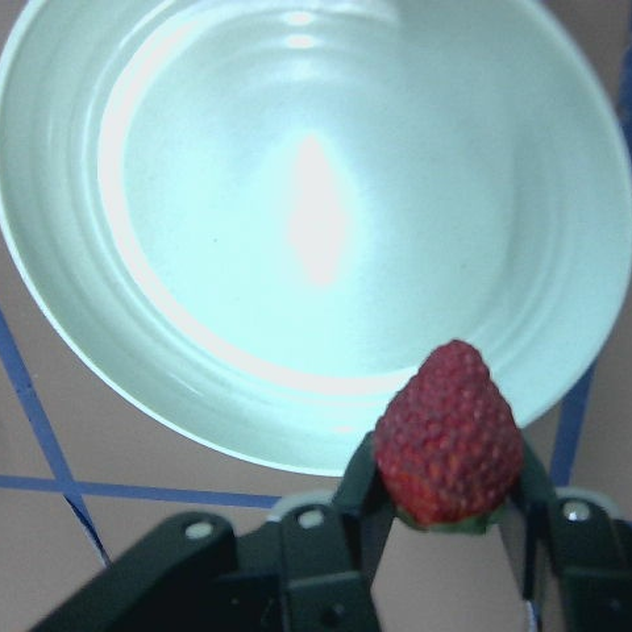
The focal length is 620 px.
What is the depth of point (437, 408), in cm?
13.7
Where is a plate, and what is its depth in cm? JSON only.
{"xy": [262, 200], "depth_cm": 21.1}
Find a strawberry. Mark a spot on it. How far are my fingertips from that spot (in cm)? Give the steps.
Where the fingertips would meet: pixel (442, 463), depth ~ 15.9 cm
Strawberry: pixel (447, 437), depth ~ 13.3 cm
Ahead = object depth - fingertip depth = 13.3 - 15.9 = -2.6 cm
Right of the fingertips ~ -0.1 cm
Down from the fingertips ~ -1.2 cm
Total distance = sqrt(ahead**2 + right**2 + down**2) = sqrt((-2.6)**2 + (-0.1)**2 + (-1.2)**2) = 2.9 cm
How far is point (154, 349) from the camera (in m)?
0.24
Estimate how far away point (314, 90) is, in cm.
18.9
